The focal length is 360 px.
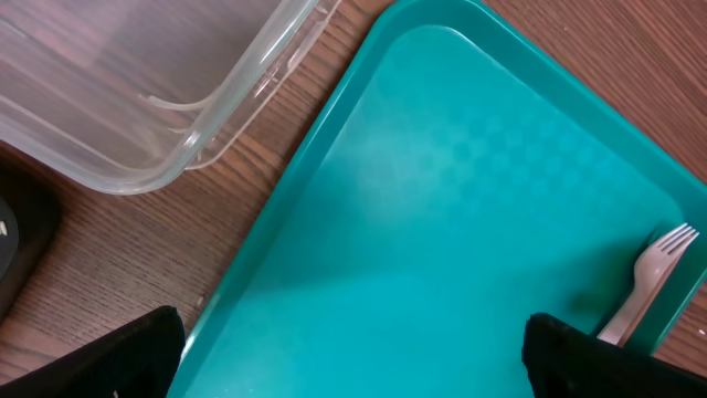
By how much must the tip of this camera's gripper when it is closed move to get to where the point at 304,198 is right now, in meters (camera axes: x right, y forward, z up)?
(-0.029, 0.121, 0.035)

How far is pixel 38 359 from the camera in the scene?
0.673 ft

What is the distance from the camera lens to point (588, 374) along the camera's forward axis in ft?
0.233

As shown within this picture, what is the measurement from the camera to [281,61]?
0.197 meters

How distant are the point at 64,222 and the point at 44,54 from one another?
0.287 ft

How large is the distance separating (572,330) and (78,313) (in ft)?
0.806

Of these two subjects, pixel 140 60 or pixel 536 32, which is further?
pixel 536 32

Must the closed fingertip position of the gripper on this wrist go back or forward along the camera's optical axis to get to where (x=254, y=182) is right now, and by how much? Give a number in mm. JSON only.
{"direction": "forward", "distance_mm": 116}

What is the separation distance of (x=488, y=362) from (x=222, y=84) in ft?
0.837

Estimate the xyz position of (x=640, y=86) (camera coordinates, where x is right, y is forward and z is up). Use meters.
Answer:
(0.199, 0.248, 0.079)

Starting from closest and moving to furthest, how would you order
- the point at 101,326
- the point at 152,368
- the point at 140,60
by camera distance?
the point at 152,368 < the point at 140,60 < the point at 101,326

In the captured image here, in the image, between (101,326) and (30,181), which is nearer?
(30,181)

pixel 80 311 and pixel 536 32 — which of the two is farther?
pixel 536 32

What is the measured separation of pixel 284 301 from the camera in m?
0.224

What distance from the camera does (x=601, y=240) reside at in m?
0.260

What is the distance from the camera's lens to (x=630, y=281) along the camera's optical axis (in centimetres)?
27.1

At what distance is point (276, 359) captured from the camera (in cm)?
23.0

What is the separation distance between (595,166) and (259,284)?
0.791 feet

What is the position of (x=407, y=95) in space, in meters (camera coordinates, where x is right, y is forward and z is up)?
(0.031, 0.217, 0.063)

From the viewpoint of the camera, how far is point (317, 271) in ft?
0.738

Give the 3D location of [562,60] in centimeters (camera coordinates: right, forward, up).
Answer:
(13.6, 23.3, 9.2)

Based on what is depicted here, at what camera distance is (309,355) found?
23.3 cm

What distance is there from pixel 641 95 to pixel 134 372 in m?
0.322

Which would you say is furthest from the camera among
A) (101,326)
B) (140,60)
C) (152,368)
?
(101,326)

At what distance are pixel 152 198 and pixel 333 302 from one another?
124mm

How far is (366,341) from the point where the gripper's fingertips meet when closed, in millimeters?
156

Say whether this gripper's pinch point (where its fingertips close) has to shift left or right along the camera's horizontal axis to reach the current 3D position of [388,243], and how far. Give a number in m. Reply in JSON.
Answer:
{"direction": "right", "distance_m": 0.022}
